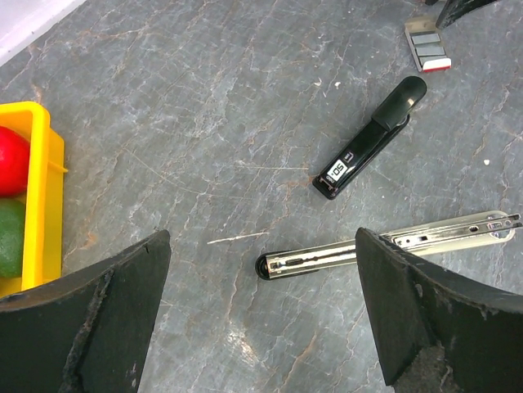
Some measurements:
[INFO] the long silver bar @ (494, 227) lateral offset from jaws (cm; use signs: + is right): 24.1
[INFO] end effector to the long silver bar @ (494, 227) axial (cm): 10.7
